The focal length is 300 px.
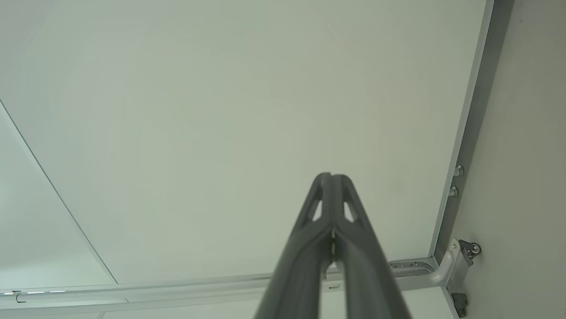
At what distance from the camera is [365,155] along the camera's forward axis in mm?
890

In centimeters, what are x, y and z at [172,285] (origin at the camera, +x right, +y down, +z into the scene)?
(-44.4, 50.8, 122.8)

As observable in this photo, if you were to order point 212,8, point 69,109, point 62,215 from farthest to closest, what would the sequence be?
point 62,215 > point 69,109 > point 212,8

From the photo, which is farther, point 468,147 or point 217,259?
point 217,259

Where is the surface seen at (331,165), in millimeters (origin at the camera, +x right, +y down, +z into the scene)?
(152, 16, 907)

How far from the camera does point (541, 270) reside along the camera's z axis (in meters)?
0.605

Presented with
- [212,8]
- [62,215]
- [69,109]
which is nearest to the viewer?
[212,8]

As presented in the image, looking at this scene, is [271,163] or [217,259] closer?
[271,163]

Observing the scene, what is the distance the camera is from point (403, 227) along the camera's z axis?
3.407 ft

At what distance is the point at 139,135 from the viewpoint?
34.98 inches

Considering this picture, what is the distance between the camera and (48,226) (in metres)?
1.079

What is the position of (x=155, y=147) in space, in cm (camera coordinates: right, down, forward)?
(-35.9, -3.4, 90.5)

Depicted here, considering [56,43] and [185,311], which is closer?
[56,43]

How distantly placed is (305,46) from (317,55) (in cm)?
3.6

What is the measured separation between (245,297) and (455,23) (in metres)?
1.110

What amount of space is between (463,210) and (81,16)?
1214mm

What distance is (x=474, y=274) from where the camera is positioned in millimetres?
897

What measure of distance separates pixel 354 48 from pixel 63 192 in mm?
979

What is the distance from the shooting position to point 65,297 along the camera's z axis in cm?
122.8

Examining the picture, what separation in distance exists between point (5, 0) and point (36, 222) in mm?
694

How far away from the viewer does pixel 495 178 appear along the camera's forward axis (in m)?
0.779

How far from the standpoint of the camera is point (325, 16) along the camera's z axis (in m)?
0.709

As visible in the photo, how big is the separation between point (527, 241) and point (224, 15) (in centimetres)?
91.5
